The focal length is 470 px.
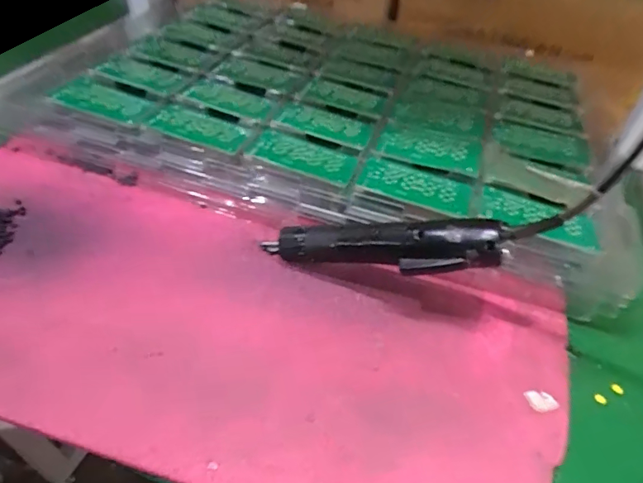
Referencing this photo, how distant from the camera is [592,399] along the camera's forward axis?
0.378 metres

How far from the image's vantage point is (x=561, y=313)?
428mm

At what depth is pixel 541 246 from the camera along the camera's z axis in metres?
0.412

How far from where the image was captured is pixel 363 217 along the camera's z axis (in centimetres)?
43.9

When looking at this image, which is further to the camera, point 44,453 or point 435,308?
point 44,453

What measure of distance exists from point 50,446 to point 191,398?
74.4cm

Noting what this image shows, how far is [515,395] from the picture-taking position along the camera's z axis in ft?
1.207

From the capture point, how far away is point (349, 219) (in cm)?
44.2

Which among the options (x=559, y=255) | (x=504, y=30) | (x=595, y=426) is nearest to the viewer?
(x=595, y=426)

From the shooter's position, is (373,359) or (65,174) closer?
(373,359)

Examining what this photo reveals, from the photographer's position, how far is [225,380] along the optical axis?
368 mm

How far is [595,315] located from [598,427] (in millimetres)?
104

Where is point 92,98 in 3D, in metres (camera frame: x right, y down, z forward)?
(-0.261, -0.162, 0.536)

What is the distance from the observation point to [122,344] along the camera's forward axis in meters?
0.385

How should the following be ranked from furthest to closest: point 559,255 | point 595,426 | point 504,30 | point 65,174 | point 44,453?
point 504,30, point 44,453, point 65,174, point 559,255, point 595,426

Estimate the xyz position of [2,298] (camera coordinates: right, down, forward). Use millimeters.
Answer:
(-273, 48, 407)

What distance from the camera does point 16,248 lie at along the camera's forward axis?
1.485 ft

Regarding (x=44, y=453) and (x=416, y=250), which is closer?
(x=416, y=250)

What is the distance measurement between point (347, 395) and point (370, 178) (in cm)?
20.0

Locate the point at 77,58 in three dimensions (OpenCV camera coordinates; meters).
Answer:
(-0.342, -0.256, 0.659)

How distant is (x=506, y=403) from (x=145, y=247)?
35.5 cm

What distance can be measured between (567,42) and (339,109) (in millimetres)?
807

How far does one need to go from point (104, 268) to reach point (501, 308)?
0.372 m
